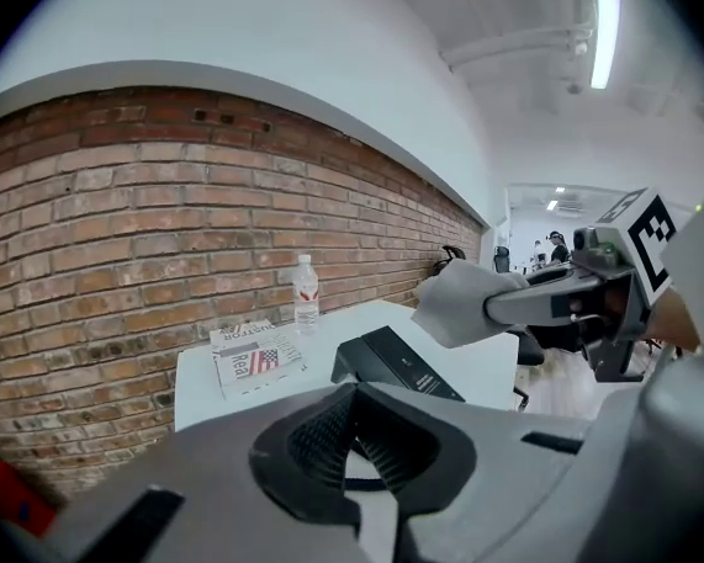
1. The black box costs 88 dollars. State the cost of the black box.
88 dollars
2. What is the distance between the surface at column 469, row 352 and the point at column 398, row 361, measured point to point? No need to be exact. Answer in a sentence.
They're about 0.27 metres apart.
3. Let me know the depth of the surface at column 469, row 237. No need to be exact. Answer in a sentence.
It's 1.97 metres away.
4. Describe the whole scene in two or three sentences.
A white table stands beside a brick wall, holding a clear plastic bottle, a folded newspaper and a black box. A gripper with dark jaws is in the foreground, and another gripper device with a black-and-white marker is on the right. Beyond them is a bright white room with chairs and people in the distance.
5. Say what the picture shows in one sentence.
The picture shows a wide-angle view from a gripper facing a white table with a few objects on it, next to a brick wall.
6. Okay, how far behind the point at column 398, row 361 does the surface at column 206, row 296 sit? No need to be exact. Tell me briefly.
Around 0.14 metres, I think.
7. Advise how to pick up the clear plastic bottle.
Grip it gently around the middle and keep it upright so it isn't crushed or tipped over.
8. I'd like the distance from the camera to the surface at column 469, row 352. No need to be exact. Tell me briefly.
Approximately 0.42 metres.
